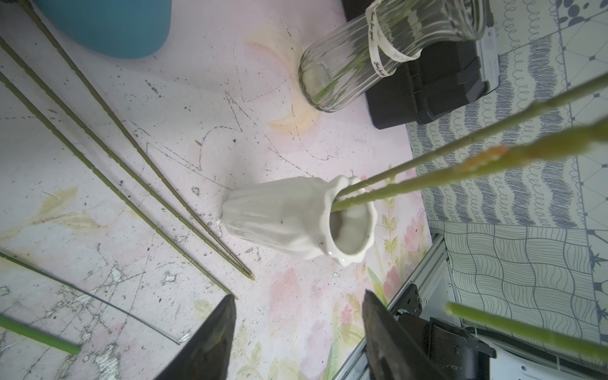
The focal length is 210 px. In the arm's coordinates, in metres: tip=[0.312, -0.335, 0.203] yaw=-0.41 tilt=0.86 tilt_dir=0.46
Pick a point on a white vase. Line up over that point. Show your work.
White vase: at (279, 220)
Going straight down, the gripper lands at: (201, 253)
Error right in the image ~ 0.017 m
Error up in the image ~ 0.034 m
Image right, in the arm's axes = (cos(yaw), sin(yaw)) = (cos(-0.41), sin(-0.41)) = (0.917, -0.399)
Image up, in the arm's axes = (-sin(yaw), cos(yaw)) = (0.399, 0.917)
Move = error right * image right + error up * image up = 0.017 * (0.917, -0.399) + 0.034 * (0.399, 0.917) = (0.029, 0.024) m
New position = tip + move = (0.312, -0.335) + (0.029, 0.024) = (0.341, -0.311) m
Length of the move = sqrt(0.029**2 + 0.024**2) = 0.038 m
Lined up already (within 0.02 m)? 0.038 >= 0.02, so no
